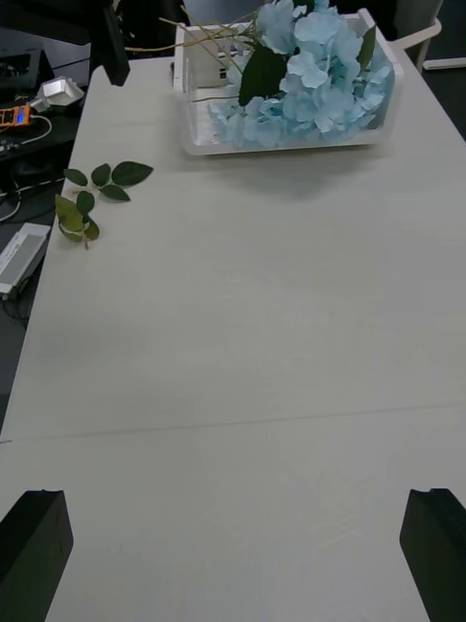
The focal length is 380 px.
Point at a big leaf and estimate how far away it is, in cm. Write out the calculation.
Location: (125, 173)
Opposite edges: (112, 173), (149, 173)
Apparent span = 149 − 112 = 37 px
Physical span ≈ 6.7 cm
Distance from the camera = focal length × physical span / apparent span = 380 × 6.7 / 37 = 68.8 cm
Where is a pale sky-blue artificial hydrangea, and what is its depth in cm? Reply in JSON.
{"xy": [316, 89], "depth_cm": 57.5}
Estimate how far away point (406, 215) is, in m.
0.597
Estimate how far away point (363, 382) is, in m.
0.452
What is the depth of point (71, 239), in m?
0.595
